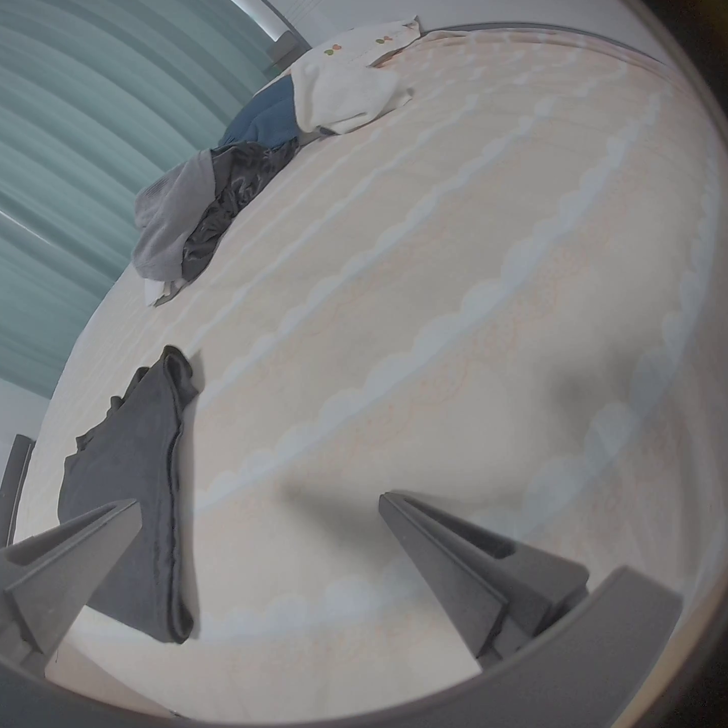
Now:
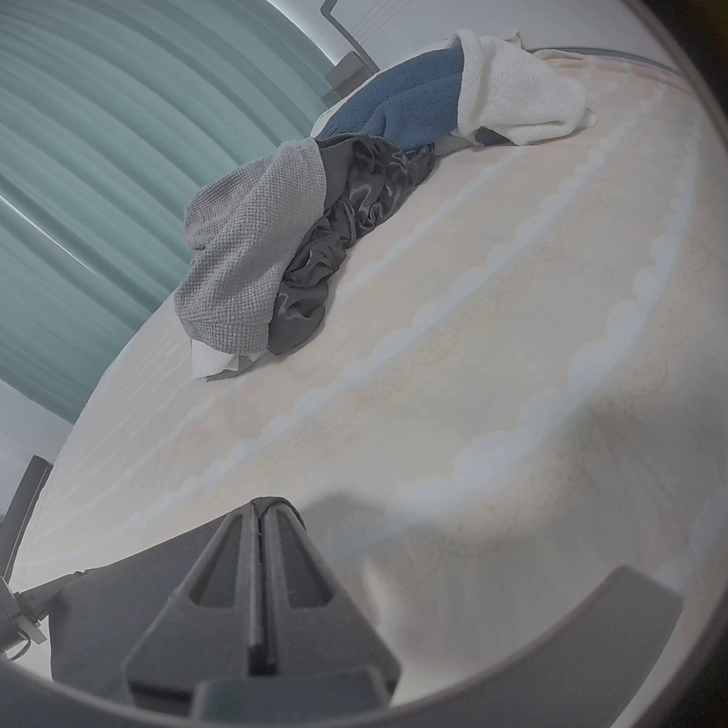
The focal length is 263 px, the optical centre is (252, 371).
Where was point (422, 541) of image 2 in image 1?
[219, 325]
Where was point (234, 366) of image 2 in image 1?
[167, 291]
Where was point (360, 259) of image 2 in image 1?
[235, 223]
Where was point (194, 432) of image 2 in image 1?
[148, 334]
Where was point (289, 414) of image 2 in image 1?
[189, 304]
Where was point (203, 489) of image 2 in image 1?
[151, 353]
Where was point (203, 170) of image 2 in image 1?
[155, 147]
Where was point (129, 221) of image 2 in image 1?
[89, 199]
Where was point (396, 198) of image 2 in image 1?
[262, 181]
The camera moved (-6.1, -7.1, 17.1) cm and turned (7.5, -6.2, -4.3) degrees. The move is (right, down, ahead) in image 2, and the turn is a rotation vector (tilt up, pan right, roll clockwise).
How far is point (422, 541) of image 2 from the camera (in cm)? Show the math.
Same point in image 1: (219, 325)
Lens distortion: too large to triangulate
Depth by eye ≈ 7.1 cm
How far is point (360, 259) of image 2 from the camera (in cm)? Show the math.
Same point in image 1: (235, 223)
Lens distortion: too large to triangulate
Depth by eye ≈ 20.1 cm
